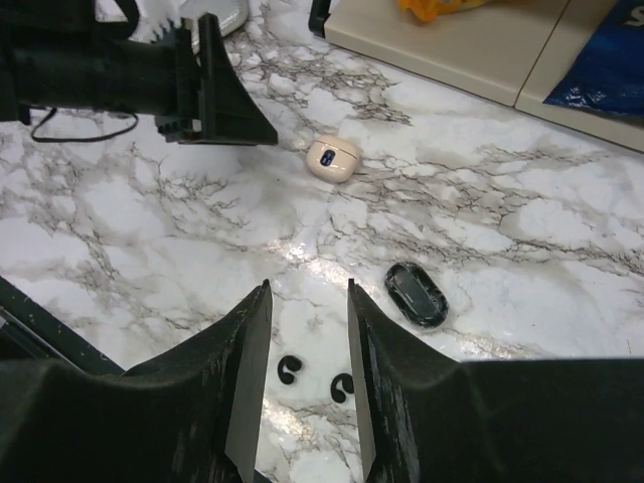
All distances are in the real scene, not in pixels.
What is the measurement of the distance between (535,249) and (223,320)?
1.134 ft

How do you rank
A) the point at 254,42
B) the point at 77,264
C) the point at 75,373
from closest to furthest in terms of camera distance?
the point at 75,373 → the point at 77,264 → the point at 254,42

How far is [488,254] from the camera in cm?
37.5

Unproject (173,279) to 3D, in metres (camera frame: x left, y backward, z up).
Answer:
(0.165, -0.430, -0.039)

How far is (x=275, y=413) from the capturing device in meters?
0.370

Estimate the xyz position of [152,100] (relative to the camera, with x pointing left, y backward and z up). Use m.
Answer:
(0.140, -0.319, 0.117)

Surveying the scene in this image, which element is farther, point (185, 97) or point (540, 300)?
point (540, 300)

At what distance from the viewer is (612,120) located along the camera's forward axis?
0.358m

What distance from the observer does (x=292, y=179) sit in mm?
437

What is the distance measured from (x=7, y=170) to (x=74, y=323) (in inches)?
9.83

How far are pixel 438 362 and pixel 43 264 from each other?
52.9 centimetres

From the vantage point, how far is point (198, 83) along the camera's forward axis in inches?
12.72

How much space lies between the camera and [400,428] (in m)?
0.052

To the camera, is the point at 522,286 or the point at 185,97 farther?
the point at 522,286

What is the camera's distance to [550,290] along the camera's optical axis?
35.6 cm

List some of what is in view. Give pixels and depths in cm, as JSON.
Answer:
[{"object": "white marble bench", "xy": [151, 231], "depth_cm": 45.2}]

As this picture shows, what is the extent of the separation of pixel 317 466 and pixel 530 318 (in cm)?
23.3

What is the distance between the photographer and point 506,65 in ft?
1.306
